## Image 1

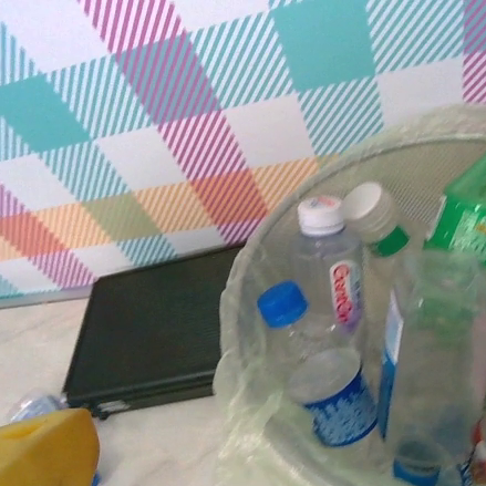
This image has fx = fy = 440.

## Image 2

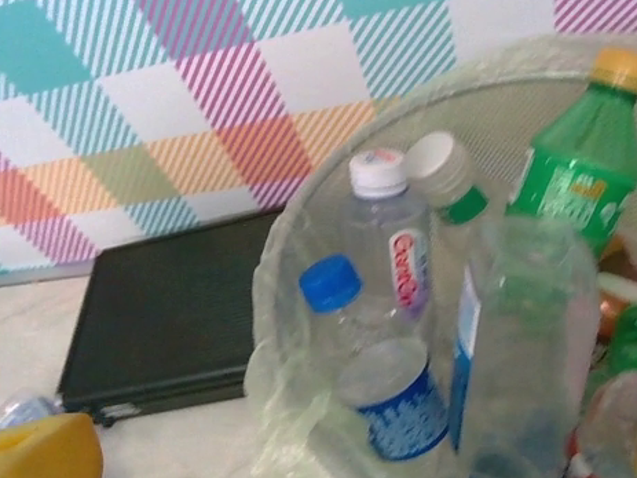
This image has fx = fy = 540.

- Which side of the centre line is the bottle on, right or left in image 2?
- Right.
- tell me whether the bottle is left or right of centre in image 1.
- Right.
